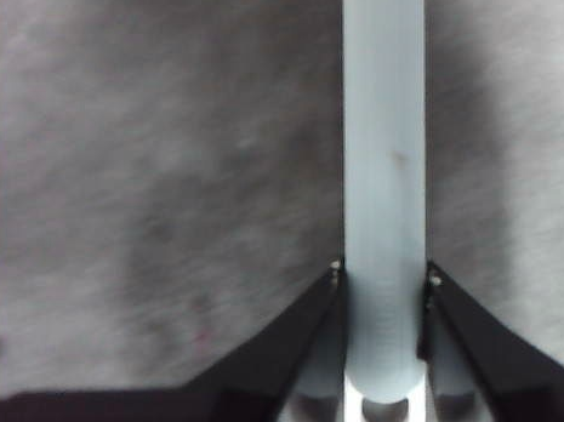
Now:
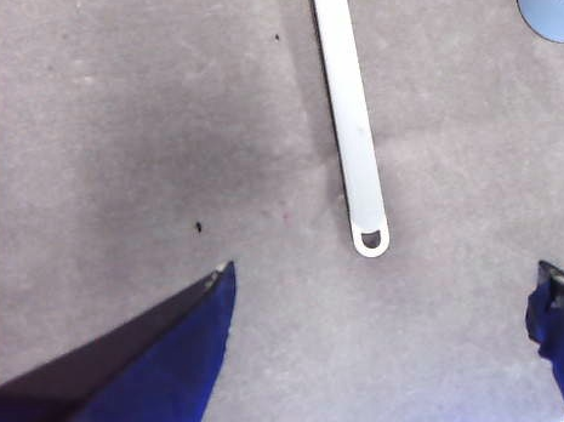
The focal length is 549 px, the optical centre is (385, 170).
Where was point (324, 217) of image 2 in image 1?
hidden
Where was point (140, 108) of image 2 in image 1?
out of view
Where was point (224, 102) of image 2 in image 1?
[99, 44]
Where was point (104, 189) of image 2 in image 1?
out of view
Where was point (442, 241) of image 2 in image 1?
hidden
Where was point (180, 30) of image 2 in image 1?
out of view
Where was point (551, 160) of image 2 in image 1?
out of view
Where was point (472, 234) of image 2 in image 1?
out of view
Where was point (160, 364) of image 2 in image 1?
on the gripper
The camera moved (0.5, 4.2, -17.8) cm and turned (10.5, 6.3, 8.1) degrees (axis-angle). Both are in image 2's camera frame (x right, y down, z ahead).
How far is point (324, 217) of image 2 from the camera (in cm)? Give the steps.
Match in image 1: hidden, so can't triangulate
Depth ≈ 29.7 cm
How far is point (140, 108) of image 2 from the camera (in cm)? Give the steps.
Match in image 1: out of view, so can't triangulate
Depth ≈ 28.7 cm
